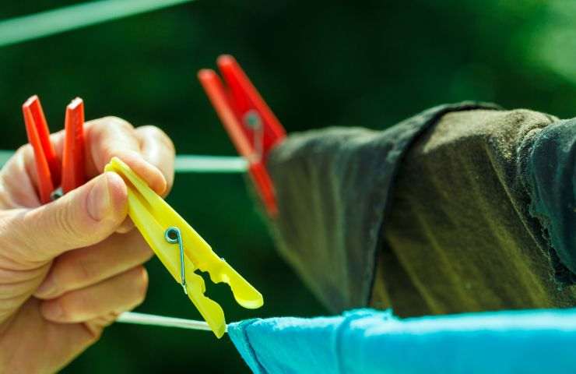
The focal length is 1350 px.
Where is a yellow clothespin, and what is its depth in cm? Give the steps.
Position in the image: (184, 252)
Opposite edges: (110, 162), (245, 307)
Apparent span = √((245 − 110)² + (307 − 162)²) = 198 px
Real span ≈ 7.2 cm
Distance from the camera = focal length × real span ÷ apparent span = 1350 × 7.2 ÷ 198 = 49.1 cm
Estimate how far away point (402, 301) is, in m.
0.625
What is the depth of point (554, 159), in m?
0.449
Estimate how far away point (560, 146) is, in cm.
44.7
